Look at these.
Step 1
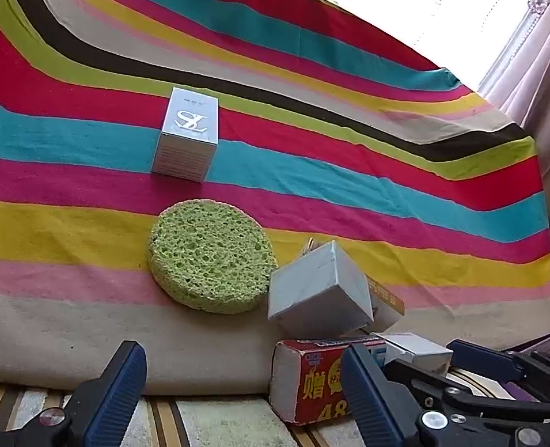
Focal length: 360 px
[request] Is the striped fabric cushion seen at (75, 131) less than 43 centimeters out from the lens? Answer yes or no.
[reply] Yes
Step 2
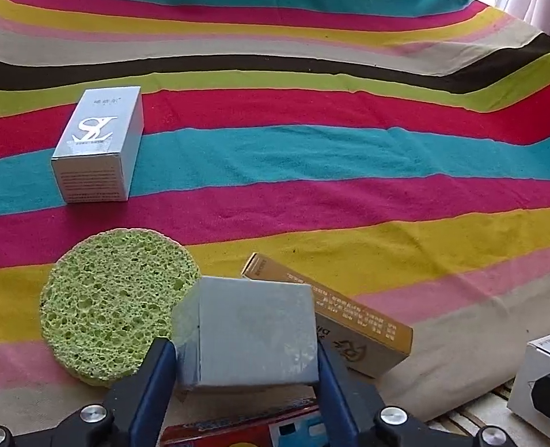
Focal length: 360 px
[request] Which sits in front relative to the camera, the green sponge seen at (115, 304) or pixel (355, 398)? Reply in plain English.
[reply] In the comparison between the green sponge seen at (115, 304) and pixel (355, 398), the closer to the camera is pixel (355, 398).
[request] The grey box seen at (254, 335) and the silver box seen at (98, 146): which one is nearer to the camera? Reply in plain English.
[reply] Between the grey box seen at (254, 335) and the silver box seen at (98, 146), the one that comes first in depth is the grey box.
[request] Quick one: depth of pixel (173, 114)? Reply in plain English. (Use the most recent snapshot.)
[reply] Pixel (173, 114) has a depth from the camera of 26.2 centimeters.
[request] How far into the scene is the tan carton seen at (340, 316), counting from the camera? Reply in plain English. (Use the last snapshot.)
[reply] In camera coordinates, the tan carton seen at (340, 316) has a depth of 13.7 centimeters.
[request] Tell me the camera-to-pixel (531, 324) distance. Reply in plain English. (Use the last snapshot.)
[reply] Relative to the camera, pixel (531, 324) sits at a depth of 19.2 centimeters.
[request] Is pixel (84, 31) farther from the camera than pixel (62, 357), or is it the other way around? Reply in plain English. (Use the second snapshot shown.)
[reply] From the camera's viewpoint, the farther of pixel (84, 31) and pixel (62, 357) is pixel (84, 31).
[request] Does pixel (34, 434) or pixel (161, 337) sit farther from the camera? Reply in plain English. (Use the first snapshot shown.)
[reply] Of pixel (34, 434) and pixel (161, 337), the one with the larger depth is pixel (161, 337).
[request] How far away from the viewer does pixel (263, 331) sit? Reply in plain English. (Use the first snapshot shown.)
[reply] Pixel (263, 331) is at a depth of 19.5 centimeters.
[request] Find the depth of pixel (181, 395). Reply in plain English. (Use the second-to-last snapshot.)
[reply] The depth of pixel (181, 395) is 15.7 centimeters.
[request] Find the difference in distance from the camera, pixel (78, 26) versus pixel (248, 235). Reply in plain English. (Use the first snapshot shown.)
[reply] From the viewpoint, pixel (78, 26) is farther than pixel (248, 235) by approximately 10.2 centimeters.
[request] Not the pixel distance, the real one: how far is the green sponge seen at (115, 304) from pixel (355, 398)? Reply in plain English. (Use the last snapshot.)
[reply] The distance of the green sponge seen at (115, 304) from pixel (355, 398) is about 10.5 centimeters.
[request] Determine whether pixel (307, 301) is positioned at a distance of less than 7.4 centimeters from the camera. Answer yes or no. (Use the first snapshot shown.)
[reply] No
